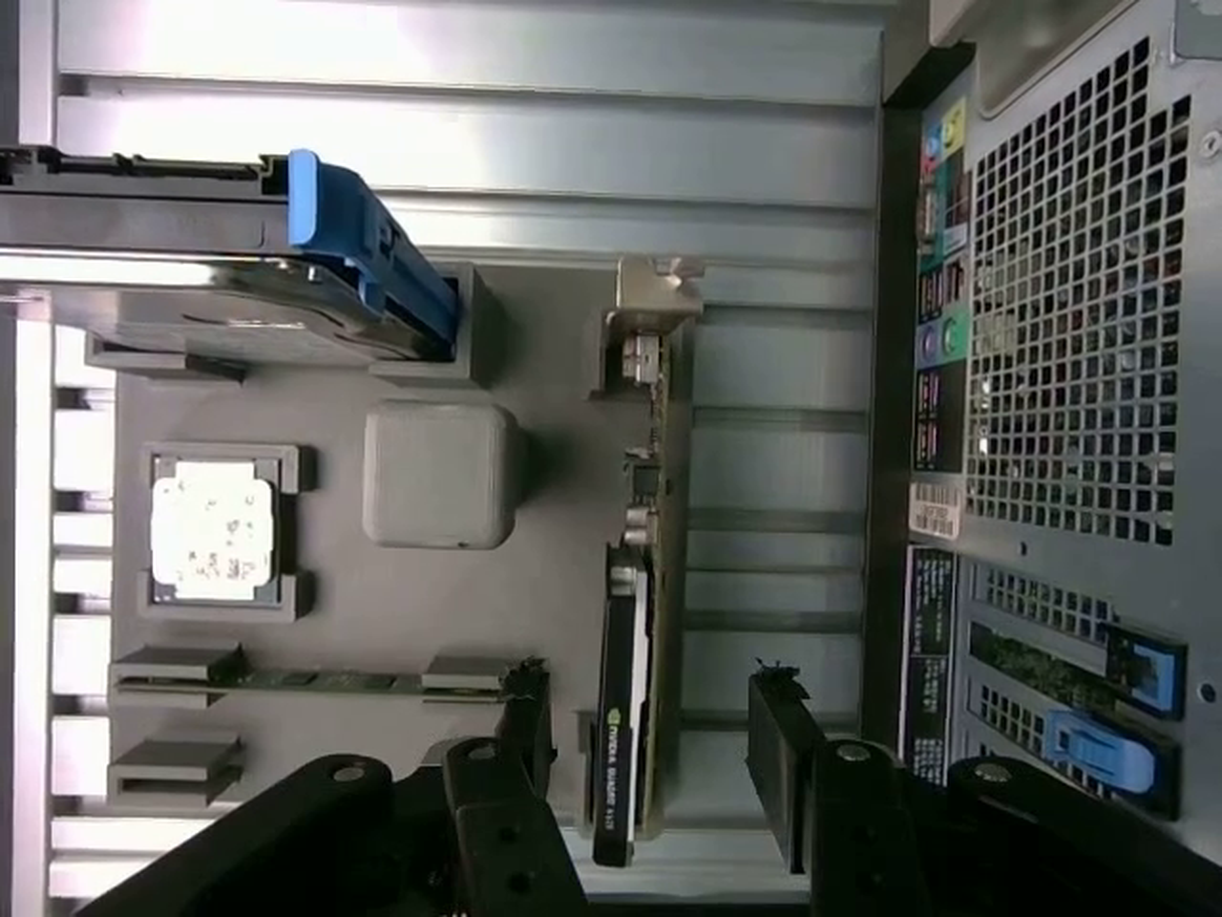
Q: Give me the width of the plain grey square block, please. In cm, please. Roughly is fine. Number only.
A: 3
Q: Tell me which of the square silver processor chip and the gpu sits nearer to the lens.
A: gpu
Q: Tell which is farther away: the grey moulded holder tray or the plain grey square block.
A: grey moulded holder tray
Q: Depth comparison between the narrow green memory stick and the blue clip: which is farther?
A: narrow green memory stick
